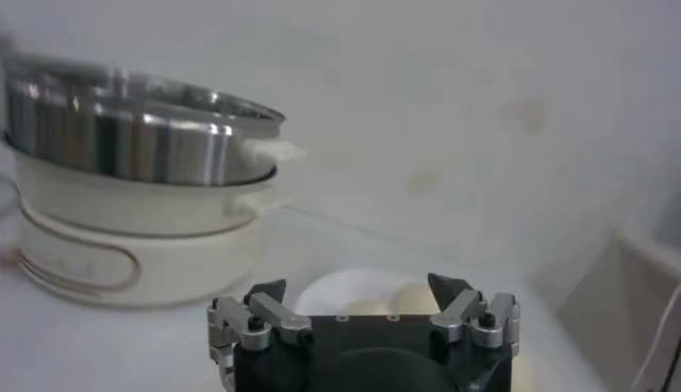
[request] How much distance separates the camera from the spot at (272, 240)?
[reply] 59.4 centimetres
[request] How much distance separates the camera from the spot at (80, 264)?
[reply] 31.8 centimetres
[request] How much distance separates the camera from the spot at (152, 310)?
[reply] 35.7 centimetres
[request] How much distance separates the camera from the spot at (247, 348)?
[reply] 14.3 centimetres
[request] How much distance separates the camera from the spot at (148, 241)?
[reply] 32.6 centimetres
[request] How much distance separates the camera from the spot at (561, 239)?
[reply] 65.5 centimetres
